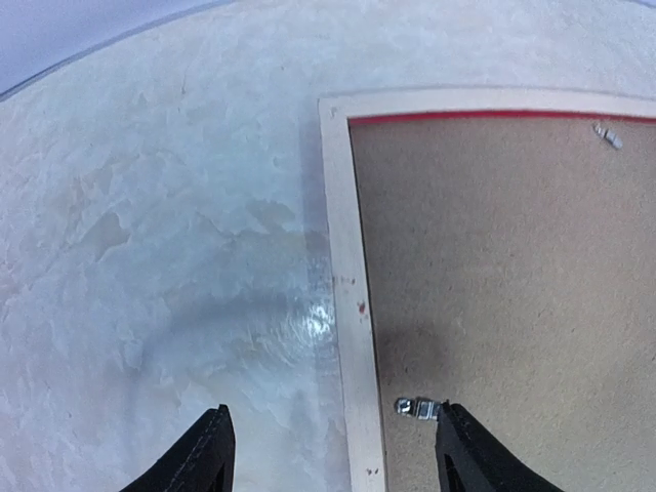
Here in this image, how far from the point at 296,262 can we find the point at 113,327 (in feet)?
0.39

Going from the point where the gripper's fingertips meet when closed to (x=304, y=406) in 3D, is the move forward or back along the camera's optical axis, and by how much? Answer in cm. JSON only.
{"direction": "forward", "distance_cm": 7.3}

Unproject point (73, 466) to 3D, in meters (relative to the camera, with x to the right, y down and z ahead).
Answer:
(-0.166, 0.143, 0.163)

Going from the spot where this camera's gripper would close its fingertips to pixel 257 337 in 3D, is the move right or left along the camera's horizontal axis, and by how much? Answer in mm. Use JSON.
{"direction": "left", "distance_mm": 38}

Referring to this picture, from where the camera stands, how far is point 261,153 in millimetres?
206

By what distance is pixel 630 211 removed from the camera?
0.538 feet

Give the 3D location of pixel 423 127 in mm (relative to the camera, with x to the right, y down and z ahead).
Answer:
(52, -66, 188)

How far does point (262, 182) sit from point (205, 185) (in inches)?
1.41

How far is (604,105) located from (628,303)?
0.422 ft

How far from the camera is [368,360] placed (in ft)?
0.50

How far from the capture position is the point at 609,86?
7.97 inches

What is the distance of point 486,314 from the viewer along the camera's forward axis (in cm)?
16.0

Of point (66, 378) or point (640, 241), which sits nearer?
point (640, 241)

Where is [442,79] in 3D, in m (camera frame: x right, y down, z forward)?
(0.074, -0.109, 0.211)

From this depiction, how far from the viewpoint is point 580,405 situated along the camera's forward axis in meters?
0.14

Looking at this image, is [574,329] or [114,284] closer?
[574,329]

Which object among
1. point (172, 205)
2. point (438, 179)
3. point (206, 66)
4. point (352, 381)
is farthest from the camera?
point (206, 66)

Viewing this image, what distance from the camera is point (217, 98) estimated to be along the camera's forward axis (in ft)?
0.72

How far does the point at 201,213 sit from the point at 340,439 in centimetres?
14.4

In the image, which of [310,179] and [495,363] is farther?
[310,179]

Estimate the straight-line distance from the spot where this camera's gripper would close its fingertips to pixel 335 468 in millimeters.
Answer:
87

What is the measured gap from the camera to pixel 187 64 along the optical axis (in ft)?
0.77

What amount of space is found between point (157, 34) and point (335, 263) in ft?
0.84

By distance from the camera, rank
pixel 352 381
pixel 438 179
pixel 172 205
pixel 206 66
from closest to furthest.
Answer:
pixel 352 381
pixel 438 179
pixel 172 205
pixel 206 66

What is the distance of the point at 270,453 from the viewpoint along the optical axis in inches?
6.37

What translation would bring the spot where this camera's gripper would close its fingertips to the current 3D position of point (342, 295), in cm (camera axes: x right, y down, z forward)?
(0.5, -2.9, 6.7)

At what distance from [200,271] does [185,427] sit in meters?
0.09
